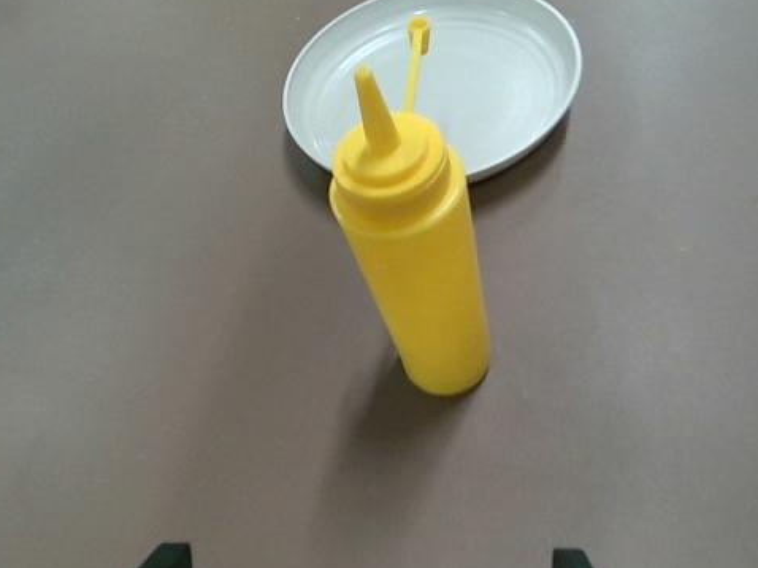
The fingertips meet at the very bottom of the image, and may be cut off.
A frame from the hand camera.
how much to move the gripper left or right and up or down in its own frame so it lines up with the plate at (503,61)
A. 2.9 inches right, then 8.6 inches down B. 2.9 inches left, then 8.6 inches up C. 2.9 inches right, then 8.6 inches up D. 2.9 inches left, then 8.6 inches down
C. 2.9 inches right, then 8.6 inches up
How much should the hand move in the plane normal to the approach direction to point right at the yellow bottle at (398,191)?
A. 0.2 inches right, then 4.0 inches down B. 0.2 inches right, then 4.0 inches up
B. 0.2 inches right, then 4.0 inches up
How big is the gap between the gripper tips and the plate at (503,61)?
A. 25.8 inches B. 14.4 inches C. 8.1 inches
B. 14.4 inches
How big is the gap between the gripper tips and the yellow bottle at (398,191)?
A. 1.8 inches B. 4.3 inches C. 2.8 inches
B. 4.3 inches
